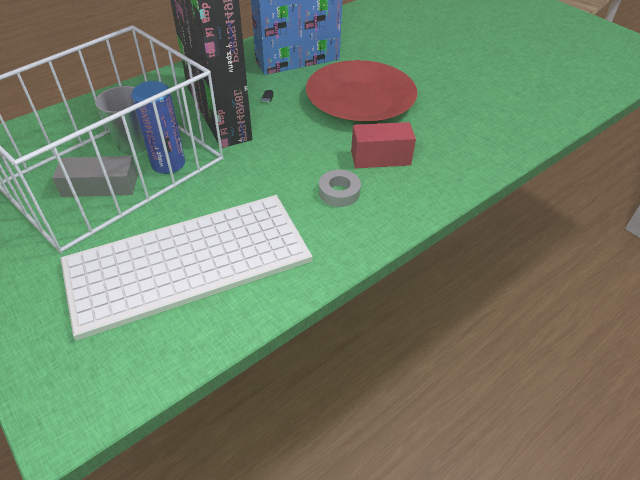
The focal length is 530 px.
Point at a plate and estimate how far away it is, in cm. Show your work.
Location: (361, 90)
Endpoints: (306, 90), (416, 90)
Size in the image = 416 - 306 = 110 px
Real size ≈ 19.8 cm
Depth = focal length × real size / size in the image = 530 × 19.8 / 110 = 95.4 cm
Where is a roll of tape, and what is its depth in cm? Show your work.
Location: (339, 195)
Endpoints: (319, 188), (360, 188)
Size in the image = 360 - 319 = 41 px
Real size ≈ 6.0 cm
Depth = focal length × real size / size in the image = 530 × 6.0 / 41 = 77.6 cm
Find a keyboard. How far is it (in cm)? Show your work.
Location: (179, 265)
Endpoints: (67, 299), (293, 224)
Size in the image = √((293 - 67)² + (299 - 224)²) = 238 px
Real size ≈ 29.8 cm
Depth = focal length × real size / size in the image = 530 × 29.8 / 238 = 66.4 cm
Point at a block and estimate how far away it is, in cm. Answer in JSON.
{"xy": [93, 177], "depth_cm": 75.9}
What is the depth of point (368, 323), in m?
1.387
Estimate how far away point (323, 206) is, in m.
0.778
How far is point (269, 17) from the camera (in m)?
0.944
